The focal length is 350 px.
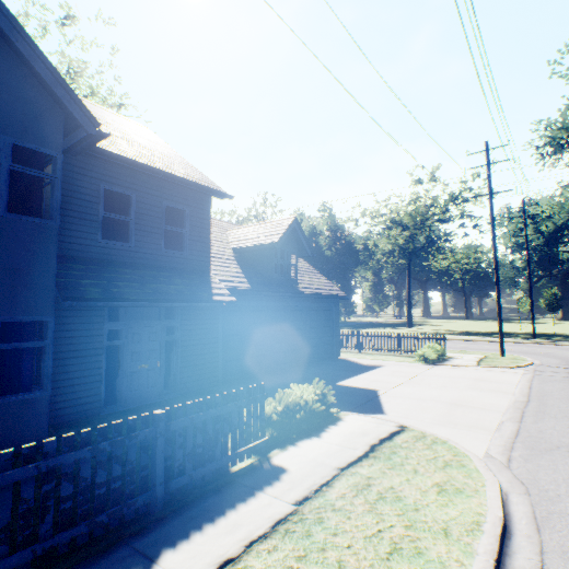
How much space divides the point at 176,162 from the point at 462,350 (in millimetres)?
19737

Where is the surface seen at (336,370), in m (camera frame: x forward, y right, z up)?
(15.69, 2.21, -3.74)

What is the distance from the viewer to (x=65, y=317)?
8.17m

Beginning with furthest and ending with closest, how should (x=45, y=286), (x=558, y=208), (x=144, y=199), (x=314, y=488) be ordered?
(x=558, y=208), (x=144, y=199), (x=45, y=286), (x=314, y=488)

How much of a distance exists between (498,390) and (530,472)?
649 cm

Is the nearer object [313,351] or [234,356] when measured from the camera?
[234,356]

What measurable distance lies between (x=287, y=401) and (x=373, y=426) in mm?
1983

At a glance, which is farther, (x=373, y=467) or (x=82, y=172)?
(x=82, y=172)

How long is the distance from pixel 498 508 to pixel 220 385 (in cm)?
909

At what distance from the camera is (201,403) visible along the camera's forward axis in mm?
5381

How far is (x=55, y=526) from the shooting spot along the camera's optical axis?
4.23 metres

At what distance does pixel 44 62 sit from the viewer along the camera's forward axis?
6451 millimetres

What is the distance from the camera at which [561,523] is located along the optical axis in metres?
4.73

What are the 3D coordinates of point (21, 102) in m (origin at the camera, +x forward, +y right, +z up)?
(6.59, -5.34, 3.69)

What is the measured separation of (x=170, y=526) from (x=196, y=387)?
295 inches

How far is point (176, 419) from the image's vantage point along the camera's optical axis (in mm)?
4979

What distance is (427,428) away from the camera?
26.4ft

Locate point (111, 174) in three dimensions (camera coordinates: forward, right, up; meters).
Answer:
(9.29, -4.84, 3.06)

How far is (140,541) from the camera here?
389 cm

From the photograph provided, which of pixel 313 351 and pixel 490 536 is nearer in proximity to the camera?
pixel 490 536

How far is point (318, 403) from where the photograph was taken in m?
8.06

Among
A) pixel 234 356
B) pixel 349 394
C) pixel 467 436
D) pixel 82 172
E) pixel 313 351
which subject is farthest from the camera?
pixel 313 351

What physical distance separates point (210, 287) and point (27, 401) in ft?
19.0
